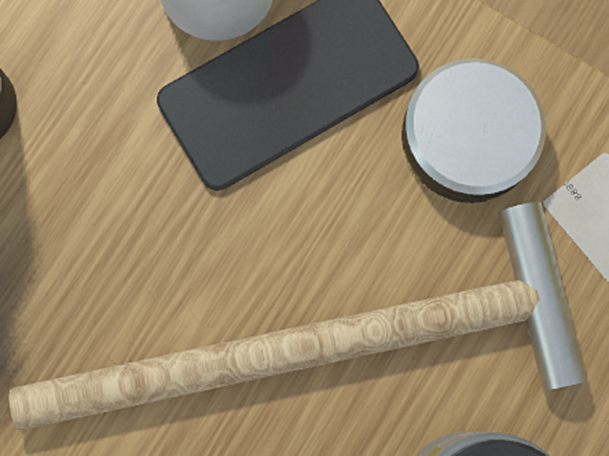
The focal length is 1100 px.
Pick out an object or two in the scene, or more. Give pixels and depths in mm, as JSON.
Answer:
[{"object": "phone", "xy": [286, 84], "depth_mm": 684}, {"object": "hammer", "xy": [340, 339], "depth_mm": 640}]

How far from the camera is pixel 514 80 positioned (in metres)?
0.66

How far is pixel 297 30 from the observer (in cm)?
69.0

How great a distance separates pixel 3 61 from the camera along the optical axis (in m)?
0.69

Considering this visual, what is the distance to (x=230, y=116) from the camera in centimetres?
68.0

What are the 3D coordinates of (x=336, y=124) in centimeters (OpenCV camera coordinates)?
(2.0, -6.5, 68.5)

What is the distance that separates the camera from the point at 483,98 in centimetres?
65.7

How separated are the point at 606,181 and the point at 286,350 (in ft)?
0.75

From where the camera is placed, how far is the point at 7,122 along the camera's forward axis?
2.219ft

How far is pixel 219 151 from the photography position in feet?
2.22

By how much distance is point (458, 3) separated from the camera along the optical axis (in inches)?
27.71

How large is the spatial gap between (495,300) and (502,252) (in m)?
0.04

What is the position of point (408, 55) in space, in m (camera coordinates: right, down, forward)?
(0.066, -0.109, 0.688)
